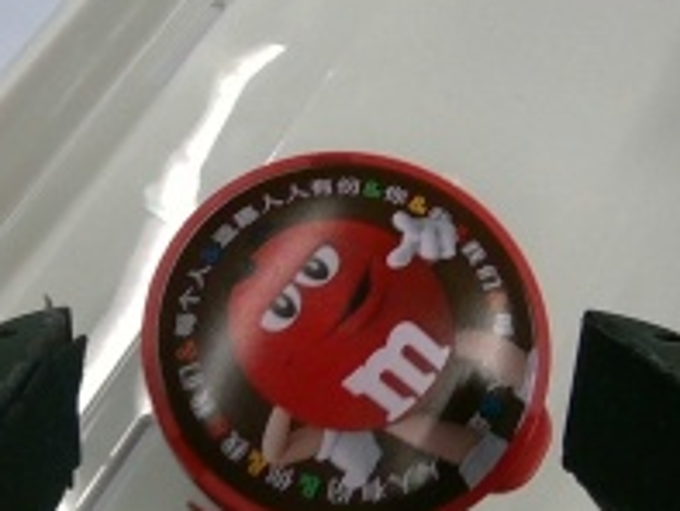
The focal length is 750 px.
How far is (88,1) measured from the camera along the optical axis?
0.613 ft

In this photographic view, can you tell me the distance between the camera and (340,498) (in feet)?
0.348

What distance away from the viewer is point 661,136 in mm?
223

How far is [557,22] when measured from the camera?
0.236 m

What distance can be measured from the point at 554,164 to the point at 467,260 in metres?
0.107

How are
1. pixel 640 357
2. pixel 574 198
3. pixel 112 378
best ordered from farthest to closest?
1. pixel 574 198
2. pixel 112 378
3. pixel 640 357

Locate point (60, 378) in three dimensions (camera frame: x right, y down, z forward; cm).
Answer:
(-3.3, 1.5, 8.5)

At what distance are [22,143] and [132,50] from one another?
0.149 feet

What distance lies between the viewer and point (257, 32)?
228 millimetres

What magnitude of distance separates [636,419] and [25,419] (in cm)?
6.7

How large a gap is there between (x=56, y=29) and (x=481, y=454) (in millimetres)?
144

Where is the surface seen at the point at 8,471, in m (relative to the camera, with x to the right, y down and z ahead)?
(-0.033, 0.021, 0.069)

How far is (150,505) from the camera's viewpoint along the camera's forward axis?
17.3 cm

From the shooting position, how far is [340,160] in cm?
12.8

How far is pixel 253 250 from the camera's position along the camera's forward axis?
0.119 meters

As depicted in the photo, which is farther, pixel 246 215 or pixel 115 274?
pixel 115 274

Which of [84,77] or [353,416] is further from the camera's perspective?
[84,77]

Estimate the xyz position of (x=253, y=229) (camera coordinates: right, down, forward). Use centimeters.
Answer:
(-1.4, -0.4, 12.1)

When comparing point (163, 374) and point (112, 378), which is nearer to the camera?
point (163, 374)

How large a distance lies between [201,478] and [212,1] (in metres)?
0.166

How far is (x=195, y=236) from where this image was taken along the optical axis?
4.73 inches

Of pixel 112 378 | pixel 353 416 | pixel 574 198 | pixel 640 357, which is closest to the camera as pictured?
pixel 640 357

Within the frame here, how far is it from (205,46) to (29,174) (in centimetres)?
6.6
